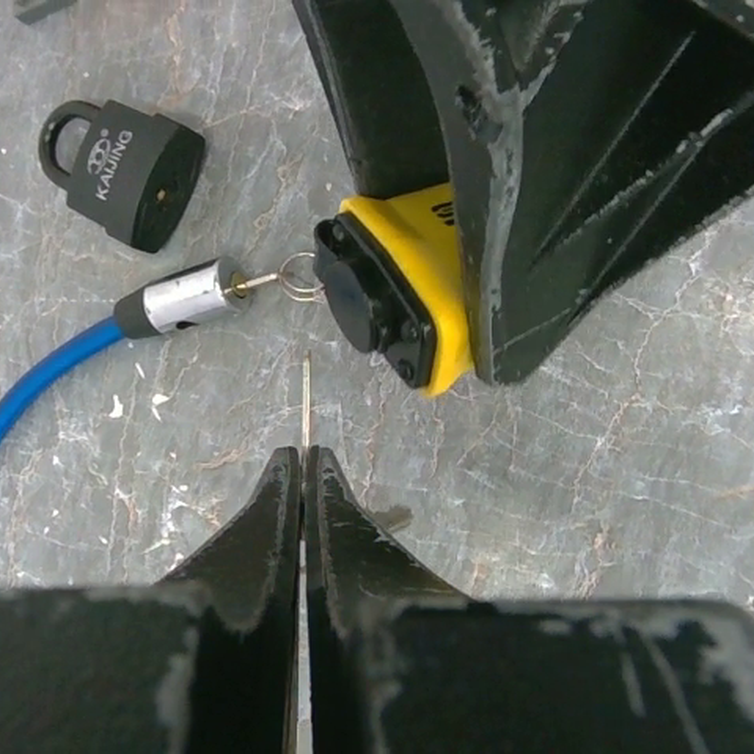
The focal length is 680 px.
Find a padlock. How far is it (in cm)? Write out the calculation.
Pixel: (129, 181)
Opposite edges: (89, 216), (140, 114)
Span in pixels = √((140 - 89)² + (216 - 114)²) = 114 px
Physical span ≈ 5.0 cm
Depth = focal length · physical span / span in pixels = 680 · 5.0 / 114 = 29.8 cm
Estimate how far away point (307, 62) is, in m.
0.288
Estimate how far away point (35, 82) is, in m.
0.349
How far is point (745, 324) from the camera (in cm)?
22.3
